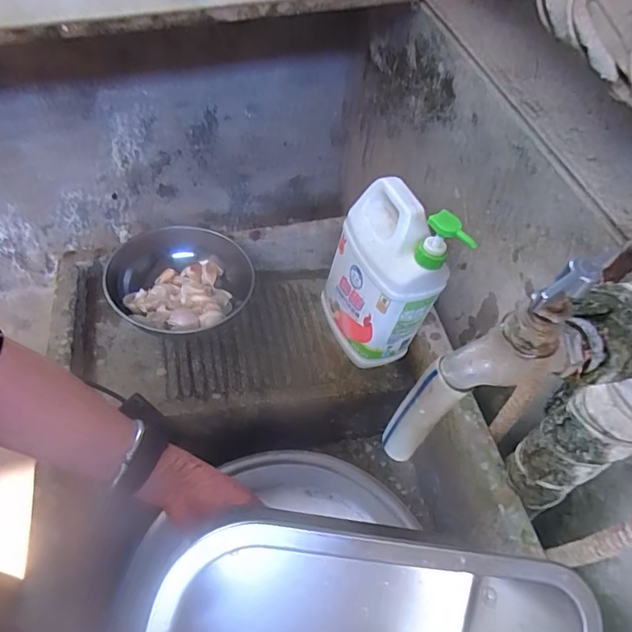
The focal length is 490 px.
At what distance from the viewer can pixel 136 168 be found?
106.5cm

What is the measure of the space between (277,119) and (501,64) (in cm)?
63.8

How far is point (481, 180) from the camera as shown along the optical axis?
595 mm

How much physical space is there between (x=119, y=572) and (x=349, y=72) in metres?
0.95

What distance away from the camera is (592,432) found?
40.3 centimetres

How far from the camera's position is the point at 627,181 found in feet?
1.25

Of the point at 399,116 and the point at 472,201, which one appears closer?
the point at 472,201

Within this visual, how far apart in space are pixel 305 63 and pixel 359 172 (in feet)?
0.79

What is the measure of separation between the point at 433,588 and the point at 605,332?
0.25 metres

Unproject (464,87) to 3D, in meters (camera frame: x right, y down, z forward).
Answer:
(0.179, -0.274, 0.593)

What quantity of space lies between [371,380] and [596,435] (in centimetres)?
32.7

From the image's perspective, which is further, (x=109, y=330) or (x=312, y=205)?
(x=312, y=205)

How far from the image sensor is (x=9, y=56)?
84.4 cm

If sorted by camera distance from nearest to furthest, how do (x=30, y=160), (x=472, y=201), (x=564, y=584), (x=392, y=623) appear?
1. (x=564, y=584)
2. (x=392, y=623)
3. (x=472, y=201)
4. (x=30, y=160)

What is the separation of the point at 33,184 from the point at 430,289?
0.90 meters

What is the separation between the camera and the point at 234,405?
0.64m

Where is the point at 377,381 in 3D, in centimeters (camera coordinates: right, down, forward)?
(8.8, 9.4, 70.3)

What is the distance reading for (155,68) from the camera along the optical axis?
0.92m

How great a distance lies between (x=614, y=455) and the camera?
40.2 cm

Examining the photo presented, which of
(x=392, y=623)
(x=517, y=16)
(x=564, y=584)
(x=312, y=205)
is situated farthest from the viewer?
(x=312, y=205)

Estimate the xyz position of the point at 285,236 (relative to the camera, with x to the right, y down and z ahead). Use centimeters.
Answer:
(-4.6, -12.2, 75.7)

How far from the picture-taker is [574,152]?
1.444 ft

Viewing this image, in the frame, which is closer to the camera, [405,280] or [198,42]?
[405,280]
